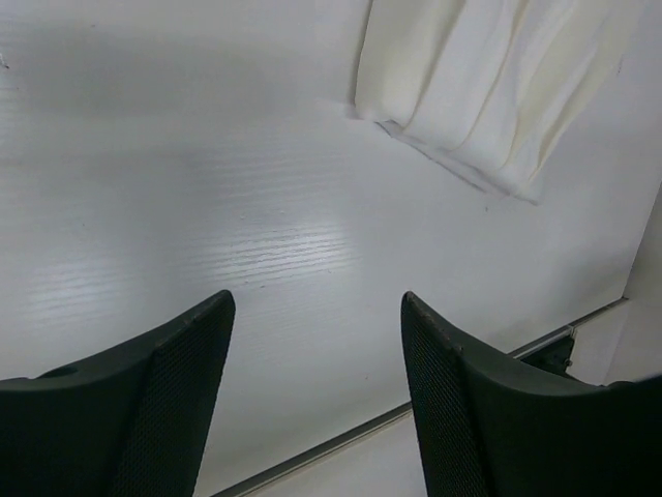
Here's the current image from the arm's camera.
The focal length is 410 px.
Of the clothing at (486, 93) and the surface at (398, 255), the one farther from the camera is the surface at (398, 255).
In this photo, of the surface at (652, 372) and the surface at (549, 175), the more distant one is the surface at (652, 372).
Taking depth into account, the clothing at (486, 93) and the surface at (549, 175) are 18.9 cm apart.
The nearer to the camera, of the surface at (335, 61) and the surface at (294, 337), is the surface at (335, 61).
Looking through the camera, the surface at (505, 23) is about 27.6 cm away.
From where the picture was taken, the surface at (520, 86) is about 30.7 cm away.
